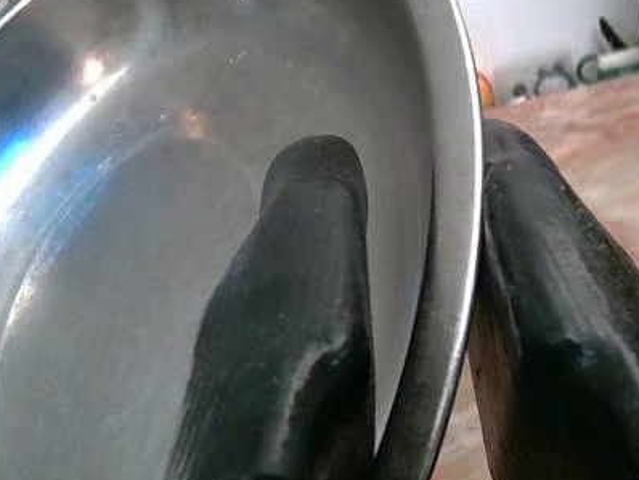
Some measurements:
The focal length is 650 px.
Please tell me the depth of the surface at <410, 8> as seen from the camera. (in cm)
9.2 cm.
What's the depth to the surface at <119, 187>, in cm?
Somewhere near 18.4 cm.
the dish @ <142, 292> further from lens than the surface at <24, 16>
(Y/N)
N
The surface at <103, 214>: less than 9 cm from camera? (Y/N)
N
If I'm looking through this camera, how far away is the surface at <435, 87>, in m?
Roughly 0.081 m from the viewpoint.
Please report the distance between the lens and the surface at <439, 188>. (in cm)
Approximately 7.3 cm.
